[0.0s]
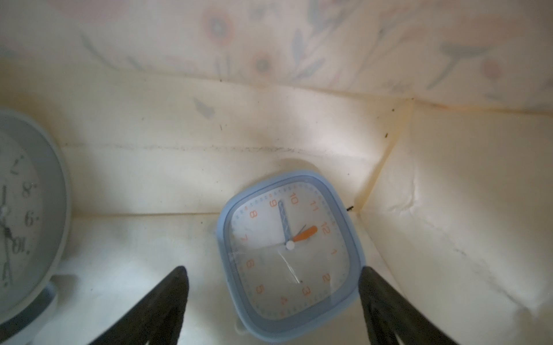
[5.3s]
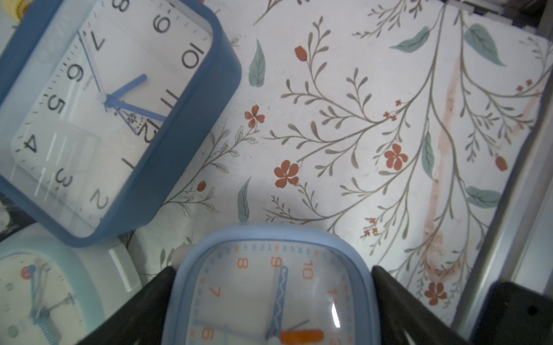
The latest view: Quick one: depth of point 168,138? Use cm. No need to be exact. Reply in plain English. The z-distance from the camera to point 168,138 is 11 cm.
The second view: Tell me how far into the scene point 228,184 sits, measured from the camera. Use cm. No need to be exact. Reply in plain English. From where the picture was taken, point 228,184 is about 14 cm away.
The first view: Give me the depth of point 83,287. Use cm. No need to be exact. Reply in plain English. The camera sees point 83,287 at a depth of 14 cm.
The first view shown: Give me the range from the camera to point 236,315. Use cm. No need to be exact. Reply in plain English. Along the camera's viewing axis, point 236,315 is 15 cm out.
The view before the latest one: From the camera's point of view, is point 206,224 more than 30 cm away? no
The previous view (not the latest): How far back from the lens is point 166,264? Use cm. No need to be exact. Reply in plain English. The camera's distance to point 166,264 comes out to 16 cm.
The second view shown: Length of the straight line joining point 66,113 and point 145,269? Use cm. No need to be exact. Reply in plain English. Point 66,113 and point 145,269 are 11 cm apart.
